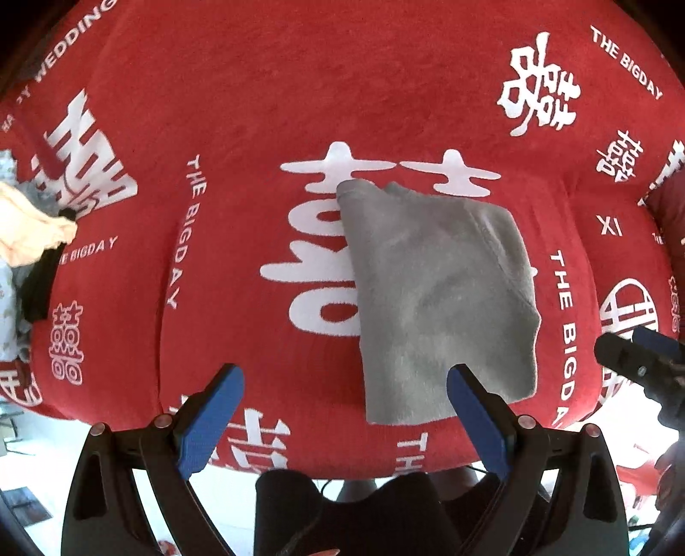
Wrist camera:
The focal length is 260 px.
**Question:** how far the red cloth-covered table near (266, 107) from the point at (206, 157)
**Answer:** 14.2 centimetres

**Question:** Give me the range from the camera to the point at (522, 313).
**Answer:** 24.1 centimetres

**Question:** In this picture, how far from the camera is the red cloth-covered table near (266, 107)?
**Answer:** 29.5 centimetres

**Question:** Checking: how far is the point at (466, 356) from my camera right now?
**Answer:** 25.0 centimetres

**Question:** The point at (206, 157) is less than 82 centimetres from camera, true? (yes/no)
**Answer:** yes

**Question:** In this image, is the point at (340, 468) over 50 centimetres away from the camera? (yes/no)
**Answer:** no

